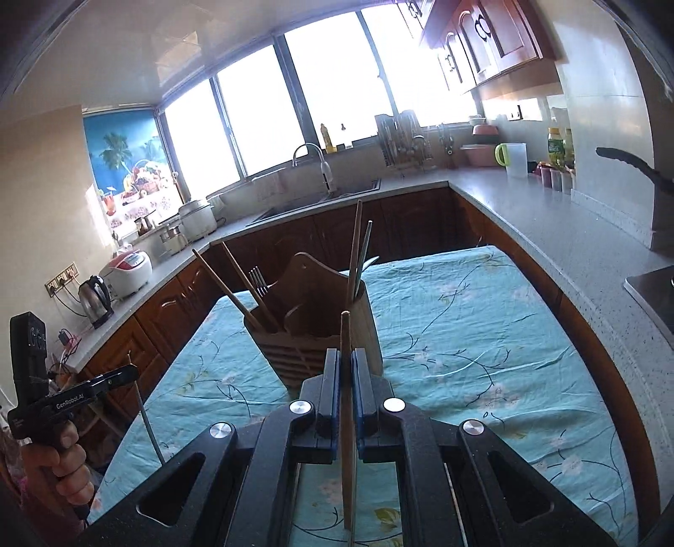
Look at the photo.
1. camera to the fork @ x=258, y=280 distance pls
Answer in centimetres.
33.8 centimetres
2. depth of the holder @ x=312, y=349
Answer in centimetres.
28.9 centimetres
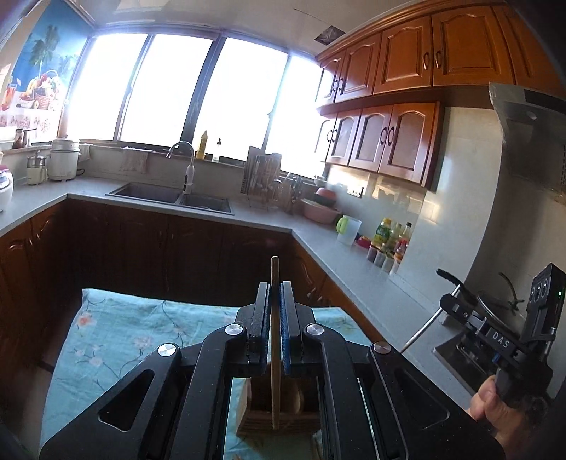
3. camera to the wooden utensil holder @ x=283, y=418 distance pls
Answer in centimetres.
21.5 centimetres
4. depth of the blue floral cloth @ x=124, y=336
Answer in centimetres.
35.2 centimetres
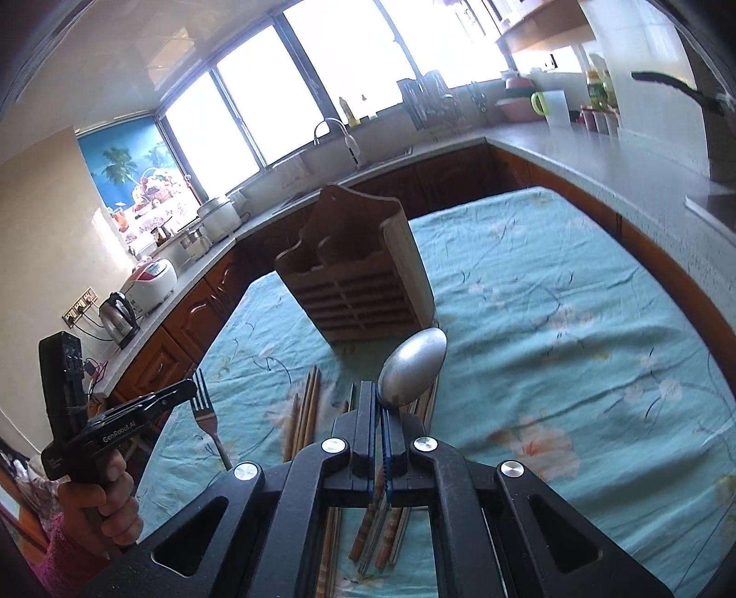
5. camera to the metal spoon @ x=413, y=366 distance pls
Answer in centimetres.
10.3 centimetres
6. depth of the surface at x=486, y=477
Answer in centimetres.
6.7 centimetres
